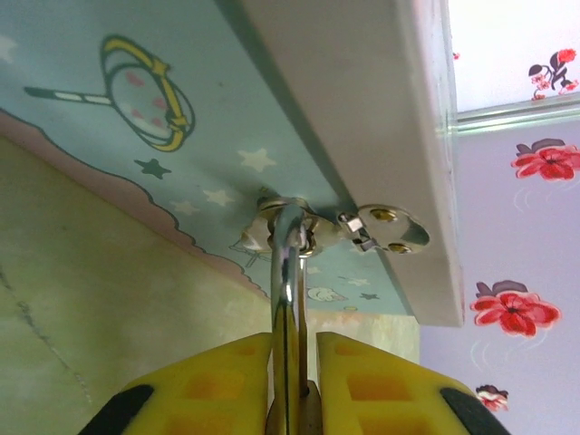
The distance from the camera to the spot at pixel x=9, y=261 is 7 centimetres.
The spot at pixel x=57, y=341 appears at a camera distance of 7 centimetres.
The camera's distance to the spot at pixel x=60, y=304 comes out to 7 centimetres.
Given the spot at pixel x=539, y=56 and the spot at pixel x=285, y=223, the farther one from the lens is the spot at pixel x=539, y=56.
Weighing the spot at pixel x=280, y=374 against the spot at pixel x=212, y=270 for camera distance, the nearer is the spot at pixel x=280, y=374.
